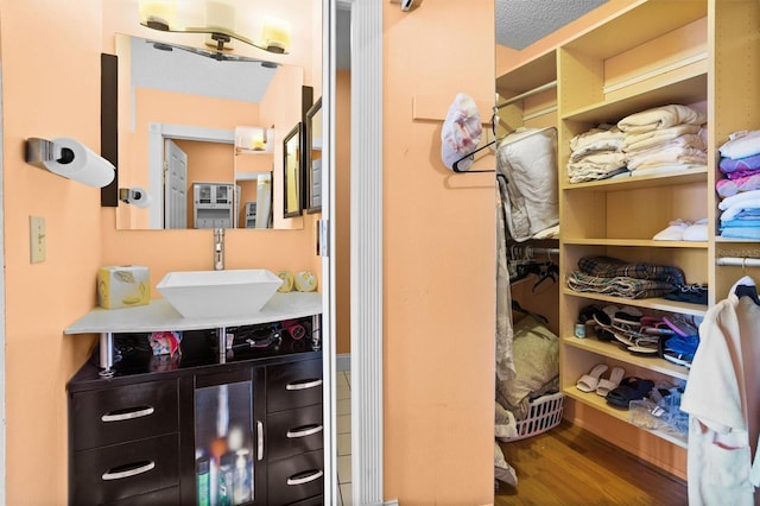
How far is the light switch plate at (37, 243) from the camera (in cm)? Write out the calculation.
Opposite edges: (37, 216), (38, 263)
Real size ≈ 14.2 cm
Size in the image = sqrt((38 - 37)^2 + (263 - 216)^2) = 47 px
Focal length ≈ 360 px
Distance from the camera = focal length * real size / size in the image = 360 * 14.2 / 47 = 108.8 cm
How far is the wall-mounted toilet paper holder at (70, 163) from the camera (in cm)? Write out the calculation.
Opposite edges: (24, 144), (115, 174)
Real size ≈ 28.6 cm
Size in the image = sqrt((115 - 24)^2 + (174 - 144)^2) = 96 px
Distance from the camera = focal length * real size / size in the image = 360 * 28.6 / 96 = 107.2 cm
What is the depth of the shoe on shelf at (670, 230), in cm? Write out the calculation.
Opposite edges: (652, 239), (690, 222)
Real size ≈ 18.6 cm
Size in the image = sqrt((690 - 652)^2 + (239 - 222)^2) = 42 px
Distance from the camera = focal length * real size / size in the image = 360 * 18.6 / 42 = 159.4 cm
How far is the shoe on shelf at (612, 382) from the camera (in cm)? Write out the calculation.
Opposite edges: (596, 394), (623, 368)
Real size ≈ 19.9 cm
Size in the image = sqrt((623 - 596)^2 + (394 - 368)^2) = 37 px
Distance from the camera = focal length * real size / size in the image = 360 * 19.9 / 37 = 193.6 cm
